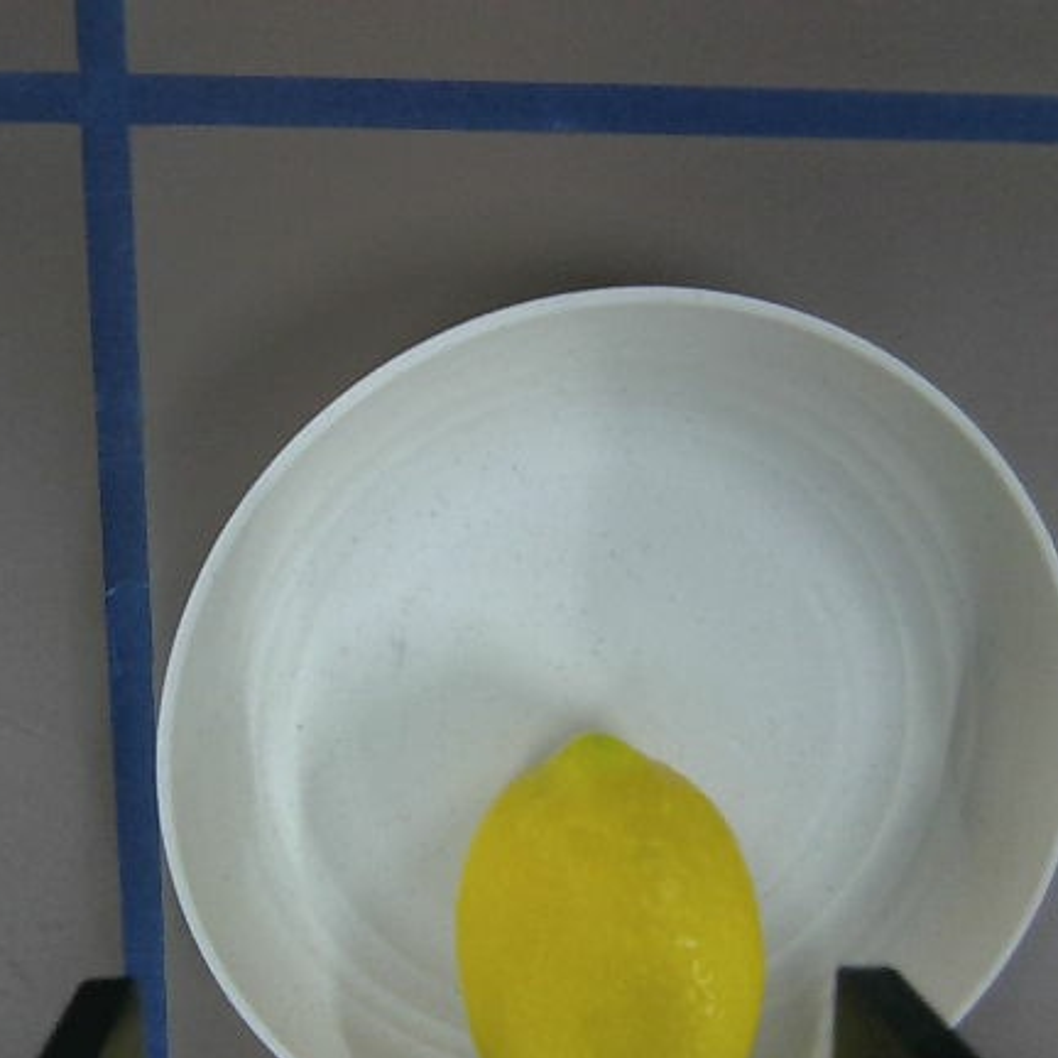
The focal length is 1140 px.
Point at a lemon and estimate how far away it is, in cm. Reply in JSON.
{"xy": [613, 949], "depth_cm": 21.3}
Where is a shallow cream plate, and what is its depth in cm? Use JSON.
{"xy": [344, 613], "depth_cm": 25.4}
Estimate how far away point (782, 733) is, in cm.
26.6
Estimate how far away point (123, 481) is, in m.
0.250
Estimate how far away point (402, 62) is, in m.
0.235
